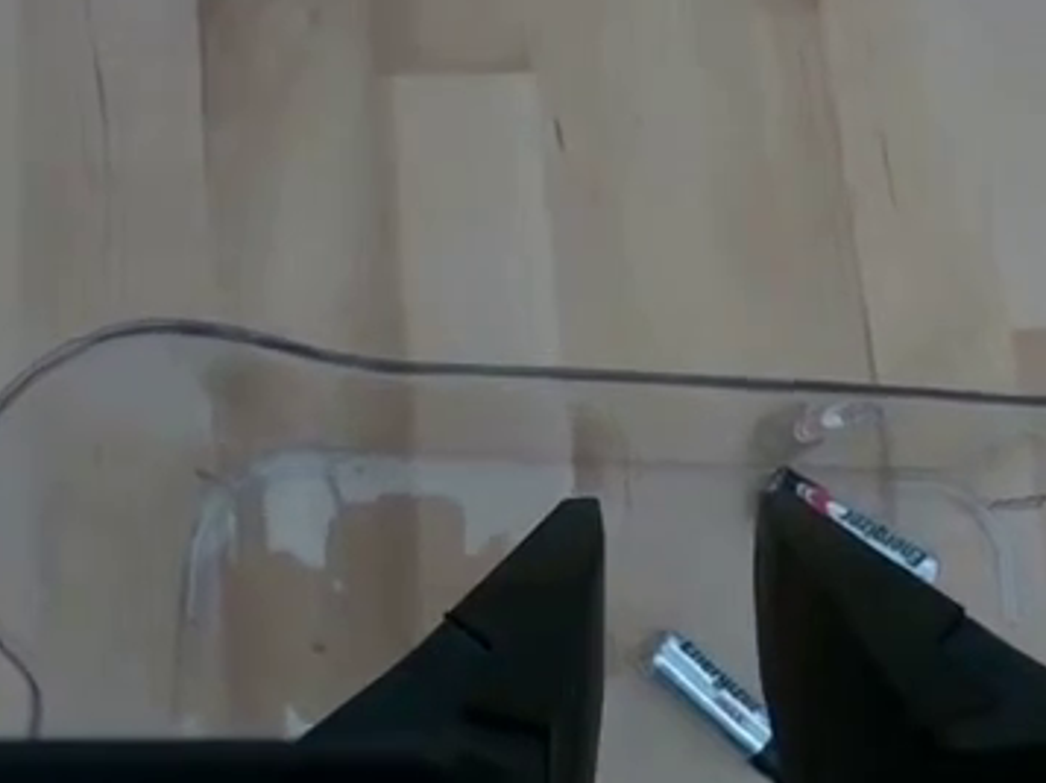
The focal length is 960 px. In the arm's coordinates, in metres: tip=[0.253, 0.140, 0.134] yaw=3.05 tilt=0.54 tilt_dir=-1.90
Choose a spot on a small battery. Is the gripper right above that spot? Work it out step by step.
Small battery: pixel (687, 670)
Going straight down, the gripper lands at: (534, 525)
Offset right in the picture: about 0.036 m
Offset up in the picture: about -0.036 m
Picture right, in the arm's axes = (cos(yaw), sin(yaw)) = (cos(3.05), sin(3.05)) = (-0.996, 0.091)
Picture up, in the arm's axes = (-sin(yaw), cos(yaw)) = (-0.091, -0.996)
Move = offset right * picture right + offset up * picture up = 0.036 * (-0.996, 0.091) + (-0.036) * (-0.091, -0.996) = (-0.033, 0.039) m
New position = tip + move = (0.253, 0.140) + (-0.033, 0.039) = (0.220, 0.179) m
Distance to move = sqrt((-0.033)^2 + 0.039^2) = 0.051 m
Lined up (within 0.02 m)? 0.051 >= 0.02, so no
